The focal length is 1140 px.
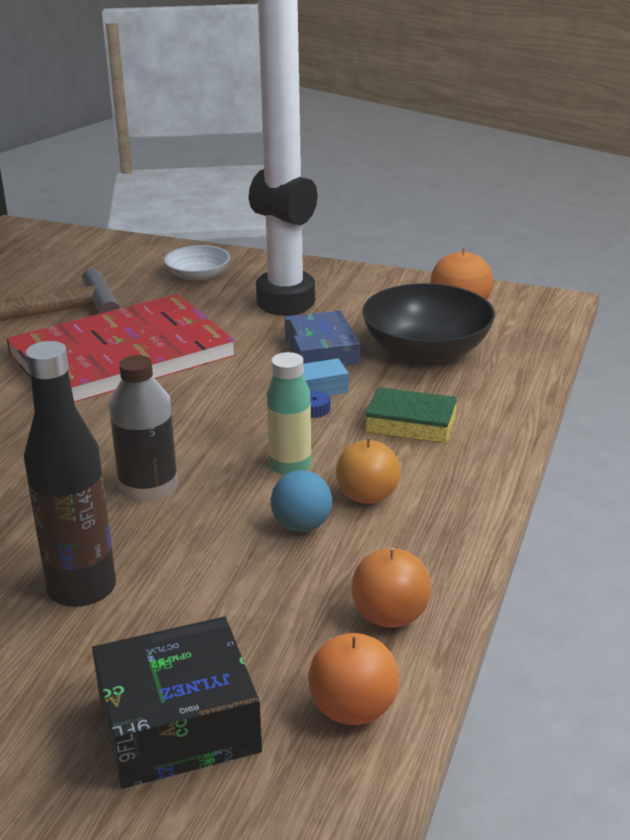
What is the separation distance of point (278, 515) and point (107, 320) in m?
0.468

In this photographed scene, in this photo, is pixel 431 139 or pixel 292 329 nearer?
pixel 292 329

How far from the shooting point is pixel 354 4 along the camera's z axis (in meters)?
4.820

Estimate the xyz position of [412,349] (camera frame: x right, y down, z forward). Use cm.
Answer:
(10.9, -8.0, 128.1)

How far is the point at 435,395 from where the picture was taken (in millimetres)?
1215

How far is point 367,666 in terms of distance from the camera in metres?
0.822

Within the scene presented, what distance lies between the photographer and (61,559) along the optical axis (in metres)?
0.943

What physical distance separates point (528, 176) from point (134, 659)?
358.0 centimetres

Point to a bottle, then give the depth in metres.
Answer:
[142,433], 1.060 metres

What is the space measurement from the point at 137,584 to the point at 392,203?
3.084m

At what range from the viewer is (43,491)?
91.0cm

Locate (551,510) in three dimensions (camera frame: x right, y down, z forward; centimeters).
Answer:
(49.6, 19.0, 238.6)

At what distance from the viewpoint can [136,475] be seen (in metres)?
1.084

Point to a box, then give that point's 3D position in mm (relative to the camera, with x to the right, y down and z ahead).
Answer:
(322, 337), at (9, -96, 1328)

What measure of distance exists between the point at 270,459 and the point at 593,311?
1.746 feet

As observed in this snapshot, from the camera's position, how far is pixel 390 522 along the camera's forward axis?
1.066 meters

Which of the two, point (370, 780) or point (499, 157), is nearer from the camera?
point (370, 780)

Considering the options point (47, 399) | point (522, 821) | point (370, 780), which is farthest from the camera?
point (522, 821)

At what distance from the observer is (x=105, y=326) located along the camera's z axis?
137.6 centimetres
